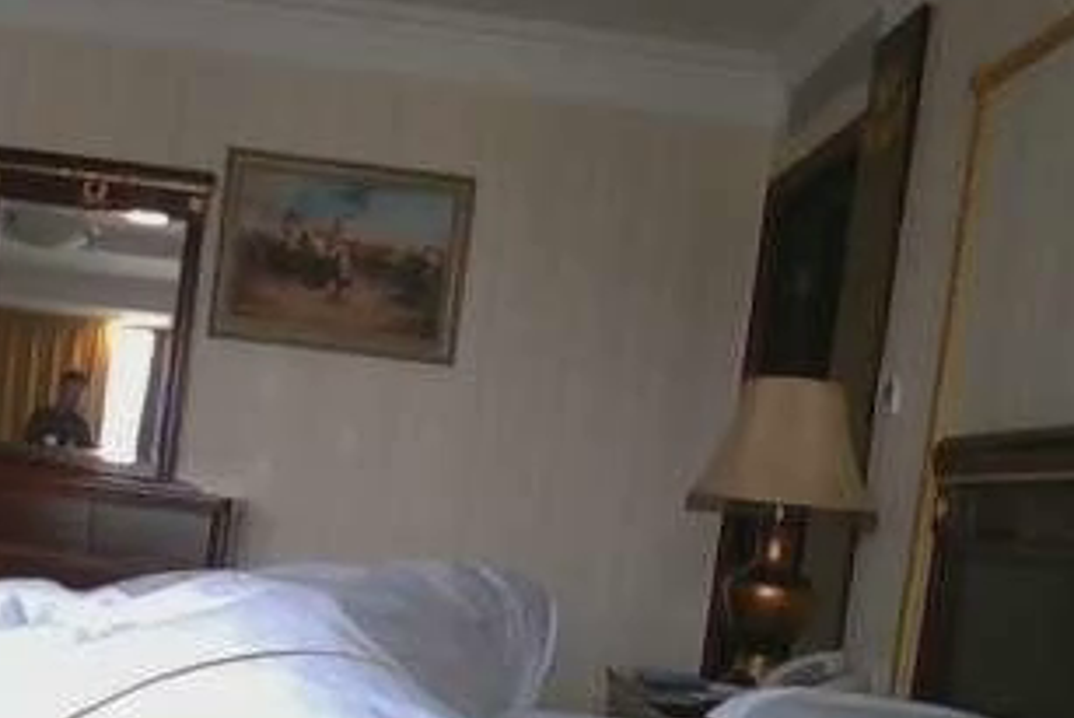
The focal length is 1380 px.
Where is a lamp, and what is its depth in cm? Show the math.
Pixel: (788, 446)
Edges: (754, 378), (807, 618)
Size in pixels = √((807 − 754)² + (618 − 378)²) = 246 px
True size ≈ 54.0 cm
Distance from the camera = focal length × true size / size in pixels = 1380 × 54.0 / 246 = 302.9 cm
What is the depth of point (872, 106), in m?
3.296
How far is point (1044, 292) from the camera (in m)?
2.425
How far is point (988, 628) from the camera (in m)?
2.401
